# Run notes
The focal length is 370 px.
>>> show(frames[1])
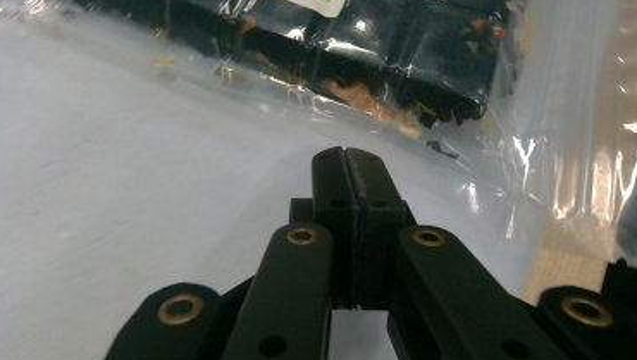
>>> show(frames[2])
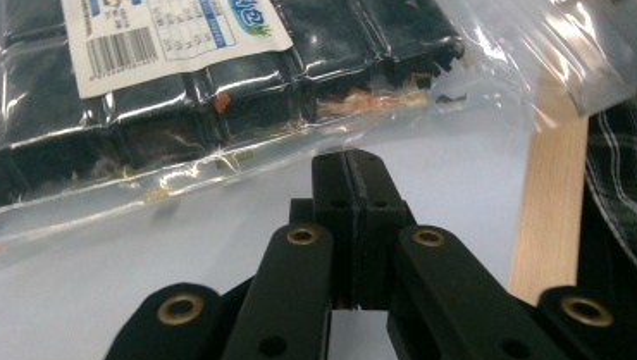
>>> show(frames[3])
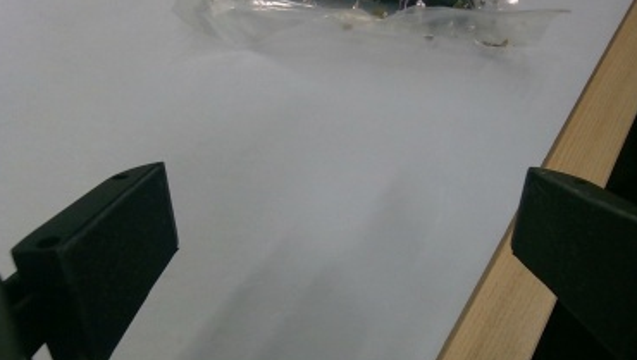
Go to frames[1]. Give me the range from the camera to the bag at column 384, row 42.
13.6 cm
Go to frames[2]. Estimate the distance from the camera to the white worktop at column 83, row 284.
10.8 cm
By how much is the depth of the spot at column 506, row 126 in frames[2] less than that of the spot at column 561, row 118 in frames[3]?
4.3 cm
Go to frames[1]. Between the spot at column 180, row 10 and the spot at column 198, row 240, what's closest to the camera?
The spot at column 198, row 240
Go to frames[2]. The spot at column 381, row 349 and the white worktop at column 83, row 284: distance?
8.9 cm
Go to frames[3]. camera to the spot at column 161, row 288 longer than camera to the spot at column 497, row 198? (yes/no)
No
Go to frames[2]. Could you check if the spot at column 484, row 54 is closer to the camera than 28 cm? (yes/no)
Yes
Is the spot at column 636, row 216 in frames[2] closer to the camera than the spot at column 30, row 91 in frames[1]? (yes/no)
No
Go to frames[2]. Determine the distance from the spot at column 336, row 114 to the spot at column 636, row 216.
20.8 cm
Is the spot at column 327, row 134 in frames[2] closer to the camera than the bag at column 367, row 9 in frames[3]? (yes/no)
Yes
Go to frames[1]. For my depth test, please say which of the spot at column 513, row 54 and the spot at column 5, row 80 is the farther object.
The spot at column 513, row 54
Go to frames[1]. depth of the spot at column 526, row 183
13.1 cm
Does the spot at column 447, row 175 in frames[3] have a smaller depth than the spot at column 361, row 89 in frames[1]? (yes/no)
No
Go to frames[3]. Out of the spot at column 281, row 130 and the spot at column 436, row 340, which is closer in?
The spot at column 436, row 340
